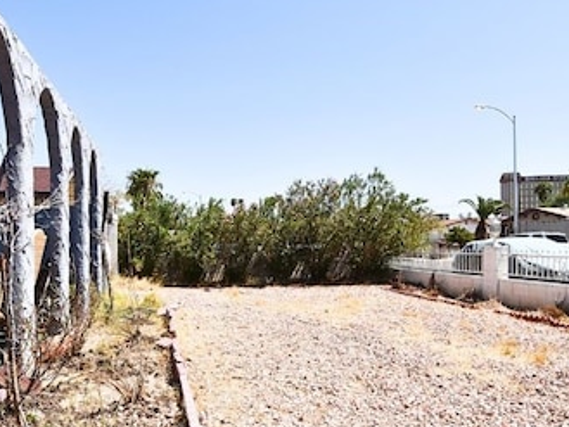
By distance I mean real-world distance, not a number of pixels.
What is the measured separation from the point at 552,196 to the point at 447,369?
63087mm

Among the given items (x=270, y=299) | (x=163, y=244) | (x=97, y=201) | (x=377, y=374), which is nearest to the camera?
(x=377, y=374)

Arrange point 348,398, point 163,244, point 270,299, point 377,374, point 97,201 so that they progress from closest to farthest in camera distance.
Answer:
point 348,398 < point 377,374 < point 97,201 < point 270,299 < point 163,244

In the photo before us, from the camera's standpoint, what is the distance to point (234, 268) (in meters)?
20.9

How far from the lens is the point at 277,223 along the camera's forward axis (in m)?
21.0

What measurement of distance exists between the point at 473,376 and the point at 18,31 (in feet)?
20.0

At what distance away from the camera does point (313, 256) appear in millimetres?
21275

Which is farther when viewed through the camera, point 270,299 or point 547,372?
point 270,299

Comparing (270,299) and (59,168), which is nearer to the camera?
(59,168)

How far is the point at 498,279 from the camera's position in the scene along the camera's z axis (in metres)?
14.0

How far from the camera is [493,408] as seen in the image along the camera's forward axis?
5.67 m

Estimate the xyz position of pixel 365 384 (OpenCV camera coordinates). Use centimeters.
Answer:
(83, 182, 639)

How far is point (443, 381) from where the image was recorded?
6660mm

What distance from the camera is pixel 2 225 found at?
380 cm

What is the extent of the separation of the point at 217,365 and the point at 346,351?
2073 mm

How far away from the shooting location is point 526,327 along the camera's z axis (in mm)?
10724

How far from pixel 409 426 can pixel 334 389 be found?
118 cm

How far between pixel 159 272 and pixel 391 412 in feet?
50.4

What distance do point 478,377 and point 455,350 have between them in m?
1.65

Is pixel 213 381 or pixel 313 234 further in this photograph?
pixel 313 234

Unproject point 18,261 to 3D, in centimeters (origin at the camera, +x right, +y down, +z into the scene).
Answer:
(-237, 43, 492)

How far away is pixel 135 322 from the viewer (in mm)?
8939

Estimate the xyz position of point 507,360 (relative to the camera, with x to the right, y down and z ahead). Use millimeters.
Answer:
(2743, 1872, 7930)
